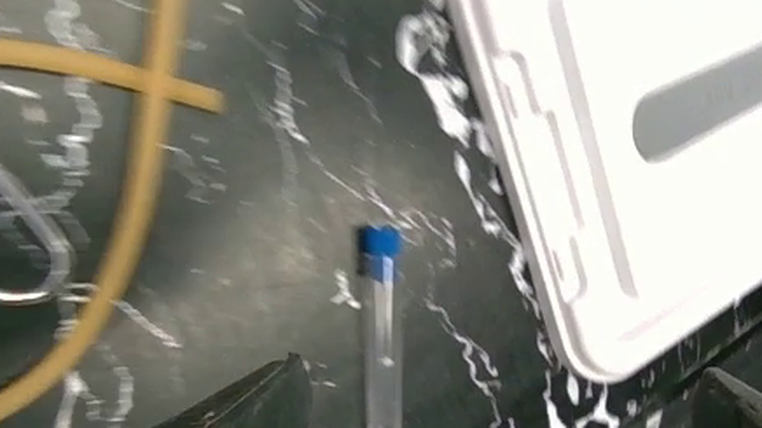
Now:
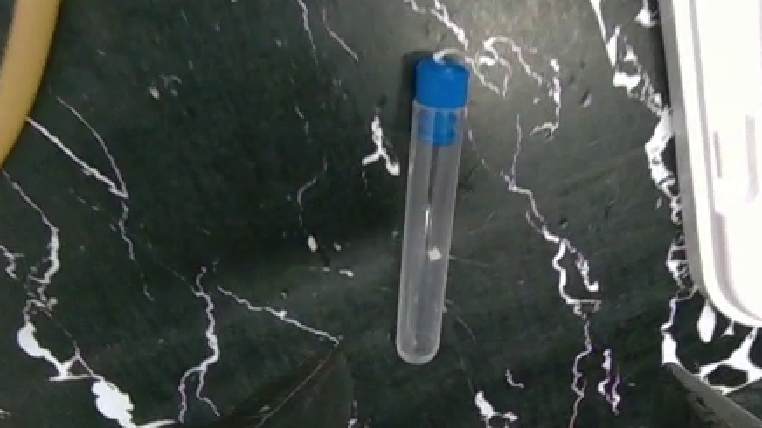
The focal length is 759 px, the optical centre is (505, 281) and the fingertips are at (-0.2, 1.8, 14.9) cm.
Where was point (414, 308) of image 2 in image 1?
[376, 402]
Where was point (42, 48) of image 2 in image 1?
[137, 249]
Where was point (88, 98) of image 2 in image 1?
[156, 281]
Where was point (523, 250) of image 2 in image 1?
[444, 352]
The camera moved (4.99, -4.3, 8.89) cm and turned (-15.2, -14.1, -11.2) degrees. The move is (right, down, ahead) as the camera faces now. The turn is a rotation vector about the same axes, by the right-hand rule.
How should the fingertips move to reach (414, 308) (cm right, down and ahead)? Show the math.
Same point in image 1: (376, 402)
Lens distortion: small
Without the rotation = (376, 402) rotated by (15.2, 14.1, 11.2) degrees = (563, 191)
Parallax in x = 563 - 414 = 149 px
Pixels from centre = 563 - 505 = 58 px
Depth = (focal length × move right - pixels from centre × move ahead) / parallax = (759 × 4.99 - 58 × 8.89) / 149 = (3787.41 - 515.62) / 149 = 3271.79 / 149 = 22.0 cm
Right of the camera = (x - centre x) × depth / focal length = (414 - 505) × 22.0 / 759 = -2.6 cm
Down from the camera = (y - centre y) × depth / focal length = (308 - 281) × 22.0 / 759 = 0.8 cm
From the fingertips = (right, down, depth) - fingertips = (-2.6, 0.8, 22.0) - (-0.2, 1.8, 14.9) = (-2.4, -1.0, 7.1) cm
Would closing now pinch that exact spot? no
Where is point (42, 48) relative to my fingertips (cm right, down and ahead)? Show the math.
Same point in image 1: (137, 249)
Lens distortion: small
Without the rotation = (137, 249) rotated by (15.2, 14.1, 11.2) degrees = (365, -1)
Parallax in x = 365 - 42 = 323 px
Pixels from centre = 365 - 505 = -140 px
Depth = (focal length × move right - pixels from centre × move ahead) / parallax = (759 × 4.99 - (-140) × 8.89) / 323 = (3787.41 - (-1244.6)) / 323 = 5032.01 / 323 = 15.6 cm
Right of the camera ≈ -9.7 cm
Down from the camera ≈ -4.9 cm
From the fingertips = (right, down, depth) - fingertips = (-9.7, -4.9, 15.6) - (-0.2, 1.8, 14.9) = (-9.5, -6.7, 0.7) cm
Would closing now pinch that exact spot? no
